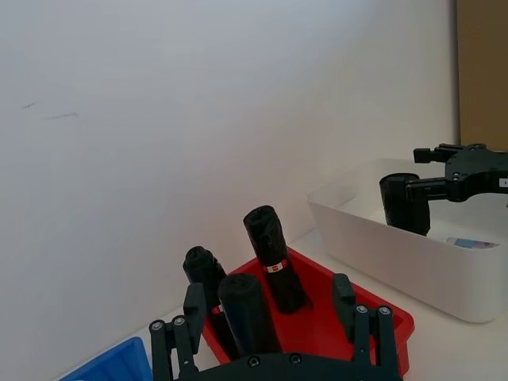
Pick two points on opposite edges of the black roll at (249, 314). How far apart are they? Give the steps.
Actual size ≈ 3.9 cm
Endpoints: (227, 321), (268, 309)
Apparent size = √((268 − 227)² + (321 − 309)²) = 43 px
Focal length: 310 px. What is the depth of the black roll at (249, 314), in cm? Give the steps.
Distance = focal length × actual size ÷ apparent size = 310 × 3.9 ÷ 43 = 28.1 cm
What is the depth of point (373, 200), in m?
0.62
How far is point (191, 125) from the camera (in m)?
0.49
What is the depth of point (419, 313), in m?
0.39
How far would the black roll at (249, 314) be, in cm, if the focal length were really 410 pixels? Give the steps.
Distance = focal length × actual size ÷ apparent size = 410 × 3.9 ÷ 43 = 37.2 cm
